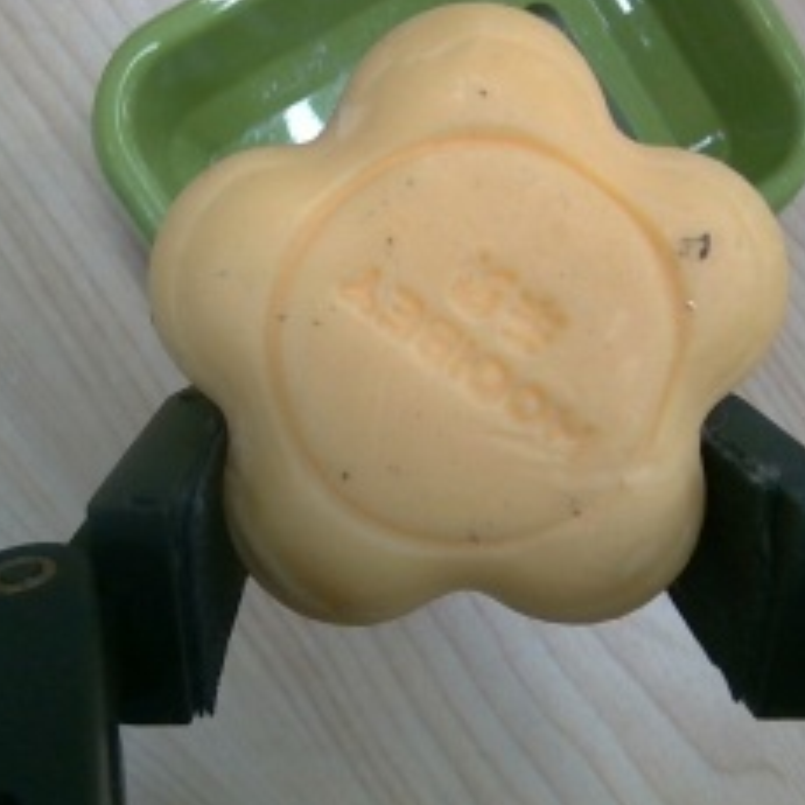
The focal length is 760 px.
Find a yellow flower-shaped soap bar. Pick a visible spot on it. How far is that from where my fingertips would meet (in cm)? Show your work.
Where the fingertips would meet: at (464, 467), depth ≈ 11.2 cm
Yellow flower-shaped soap bar: at (470, 285), depth ≈ 6.8 cm
Ahead = object depth - fingertip depth = 6.8 - 11.2 = -4.4 cm
Right of the fingertips ≈ -0.3 cm
Down from the fingertips ≈ -2.0 cm
Distance = sqrt(ahead^2 + right^2 + down^2) = sqrt((-4.4)^2 + (-0.3)^2 + (-2.0)^2) = 4.8 cm
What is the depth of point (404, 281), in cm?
6.9
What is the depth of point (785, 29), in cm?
13.5
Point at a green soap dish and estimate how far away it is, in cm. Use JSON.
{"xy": [222, 78], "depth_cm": 14.4}
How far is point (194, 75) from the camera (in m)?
0.139
